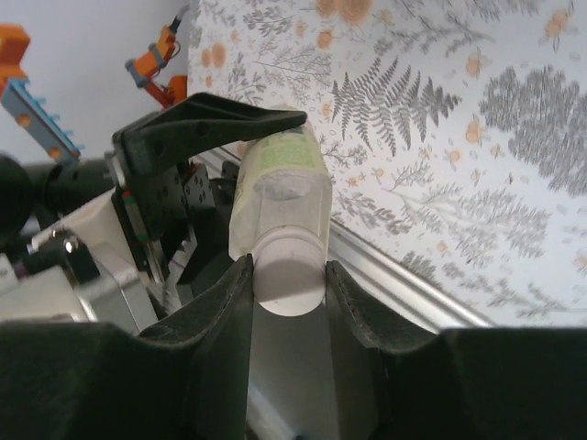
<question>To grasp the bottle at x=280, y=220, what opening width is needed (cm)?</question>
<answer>about 4.8 centimetres</answer>
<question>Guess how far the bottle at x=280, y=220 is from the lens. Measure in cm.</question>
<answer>about 16.4 centimetres</answer>
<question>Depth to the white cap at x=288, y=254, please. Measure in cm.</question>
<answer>about 13.8 centimetres</answer>
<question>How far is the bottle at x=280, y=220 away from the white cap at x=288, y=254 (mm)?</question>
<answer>about 29 millimetres</answer>
